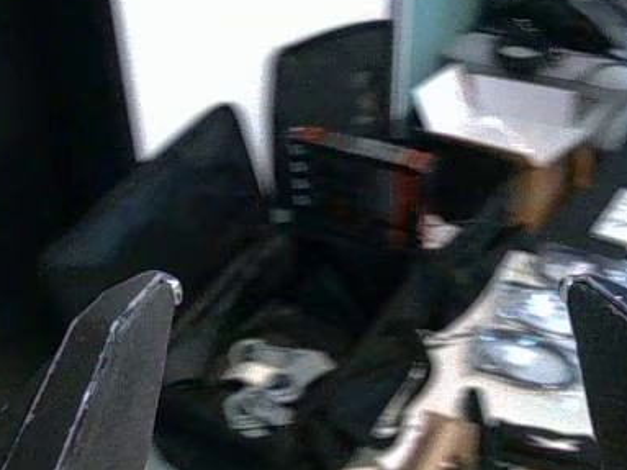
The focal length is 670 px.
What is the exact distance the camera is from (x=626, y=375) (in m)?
0.091

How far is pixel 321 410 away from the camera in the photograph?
0.976m

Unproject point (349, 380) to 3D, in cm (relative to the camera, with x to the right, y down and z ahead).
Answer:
(5.5, 22.1, 102.3)

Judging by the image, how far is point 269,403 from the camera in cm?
114.6

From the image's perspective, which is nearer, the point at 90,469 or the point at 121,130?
the point at 90,469

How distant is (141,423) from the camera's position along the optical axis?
9.8cm

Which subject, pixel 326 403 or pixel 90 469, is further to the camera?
pixel 326 403

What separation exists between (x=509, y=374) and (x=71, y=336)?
1256mm

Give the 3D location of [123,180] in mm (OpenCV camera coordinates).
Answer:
(-286, -82, 1011)

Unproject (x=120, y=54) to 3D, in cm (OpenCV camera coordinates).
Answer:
(-27.2, -25.4, 93.5)

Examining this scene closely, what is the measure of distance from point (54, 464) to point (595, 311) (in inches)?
3.03

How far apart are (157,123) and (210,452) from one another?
1.654 feet

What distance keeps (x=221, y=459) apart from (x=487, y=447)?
0.413m

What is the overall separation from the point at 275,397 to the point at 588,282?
109.3 centimetres

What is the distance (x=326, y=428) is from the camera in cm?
99.2

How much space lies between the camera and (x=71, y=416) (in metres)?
0.074

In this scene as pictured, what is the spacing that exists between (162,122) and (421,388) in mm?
650

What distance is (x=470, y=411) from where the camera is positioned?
1.150 meters

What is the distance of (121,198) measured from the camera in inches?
38.84

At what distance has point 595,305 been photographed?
101 millimetres
